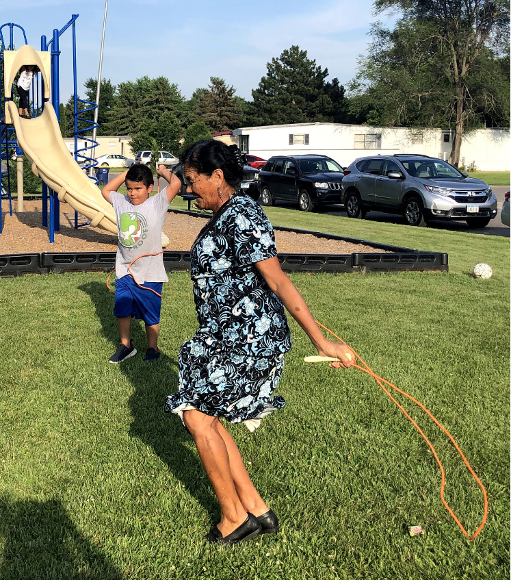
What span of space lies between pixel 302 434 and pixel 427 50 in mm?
53497

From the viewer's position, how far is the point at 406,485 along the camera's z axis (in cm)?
367

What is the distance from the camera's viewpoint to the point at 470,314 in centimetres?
747

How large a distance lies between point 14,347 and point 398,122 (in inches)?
1999

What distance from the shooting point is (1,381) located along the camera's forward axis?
5.04m

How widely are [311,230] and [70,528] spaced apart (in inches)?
482

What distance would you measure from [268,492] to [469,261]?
8596 mm

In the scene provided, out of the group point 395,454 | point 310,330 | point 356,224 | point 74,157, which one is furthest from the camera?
point 356,224

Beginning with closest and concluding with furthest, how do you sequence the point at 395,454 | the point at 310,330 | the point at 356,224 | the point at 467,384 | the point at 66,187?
the point at 310,330 < the point at 395,454 < the point at 467,384 < the point at 66,187 < the point at 356,224

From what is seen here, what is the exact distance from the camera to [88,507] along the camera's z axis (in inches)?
133

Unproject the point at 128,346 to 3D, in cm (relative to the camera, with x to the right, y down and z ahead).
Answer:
(-110, 49, 570)

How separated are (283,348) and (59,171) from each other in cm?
1012

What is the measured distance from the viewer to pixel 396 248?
35.2 ft

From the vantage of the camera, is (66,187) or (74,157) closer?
(66,187)

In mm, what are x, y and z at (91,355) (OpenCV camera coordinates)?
(-1422, 569, 5711)

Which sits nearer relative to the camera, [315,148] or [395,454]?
[395,454]

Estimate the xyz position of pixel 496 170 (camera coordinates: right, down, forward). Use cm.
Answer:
(1986, -982, 5441)

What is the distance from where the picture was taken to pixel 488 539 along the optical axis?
10.6 feet

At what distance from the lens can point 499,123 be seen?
54.0m

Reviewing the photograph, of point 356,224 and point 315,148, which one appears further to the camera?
point 315,148

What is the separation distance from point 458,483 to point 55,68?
1119cm

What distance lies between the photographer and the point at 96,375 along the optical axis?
5.23 m

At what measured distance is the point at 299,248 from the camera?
38.3ft
